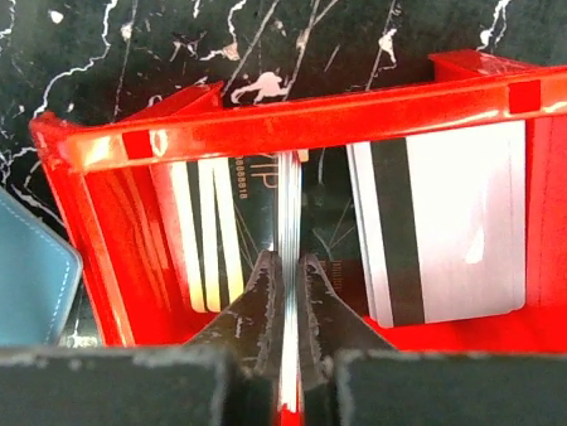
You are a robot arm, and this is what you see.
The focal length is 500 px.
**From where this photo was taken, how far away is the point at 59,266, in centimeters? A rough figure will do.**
18 cm

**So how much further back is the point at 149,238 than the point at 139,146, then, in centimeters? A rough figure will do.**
7 cm

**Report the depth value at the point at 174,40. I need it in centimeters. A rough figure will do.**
18 cm

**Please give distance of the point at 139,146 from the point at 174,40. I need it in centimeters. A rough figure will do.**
8 cm

